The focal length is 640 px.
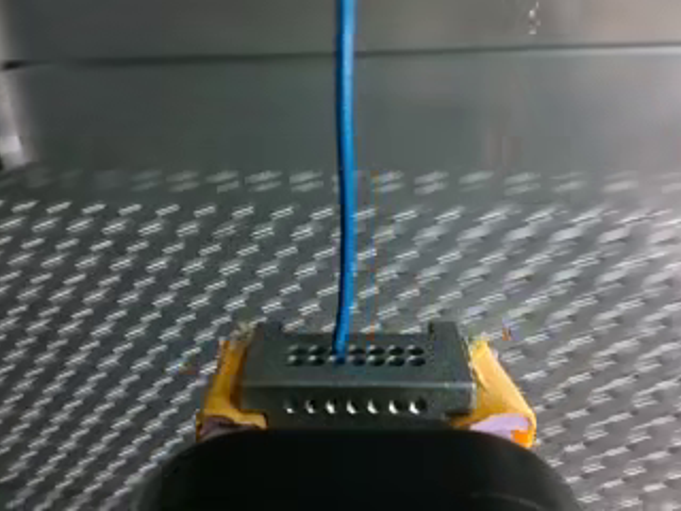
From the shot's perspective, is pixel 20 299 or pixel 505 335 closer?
pixel 505 335

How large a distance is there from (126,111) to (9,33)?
0.212 feet

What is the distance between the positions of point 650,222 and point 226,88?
7.74 inches

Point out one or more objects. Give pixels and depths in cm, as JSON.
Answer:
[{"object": "perforated metal table", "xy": [633, 265], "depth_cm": 28.6}]

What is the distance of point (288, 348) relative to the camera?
0.121 meters

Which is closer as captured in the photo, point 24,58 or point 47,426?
point 24,58

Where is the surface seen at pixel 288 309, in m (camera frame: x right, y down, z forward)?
(-0.027, 0.028, 0.327)

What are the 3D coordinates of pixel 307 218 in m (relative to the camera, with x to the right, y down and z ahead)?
(-0.016, -0.018, 0.308)

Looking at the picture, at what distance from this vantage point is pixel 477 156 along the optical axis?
0.929 ft

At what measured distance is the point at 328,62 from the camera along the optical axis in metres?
0.282

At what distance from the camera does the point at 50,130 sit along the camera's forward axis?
0.318 metres

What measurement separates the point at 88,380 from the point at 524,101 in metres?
0.277

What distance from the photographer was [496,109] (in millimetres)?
275

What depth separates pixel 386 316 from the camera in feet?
1.042

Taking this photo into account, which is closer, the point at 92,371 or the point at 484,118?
the point at 484,118

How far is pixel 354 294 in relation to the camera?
0.318 meters

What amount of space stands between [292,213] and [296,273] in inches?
1.21

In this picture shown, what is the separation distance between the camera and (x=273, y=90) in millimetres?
291
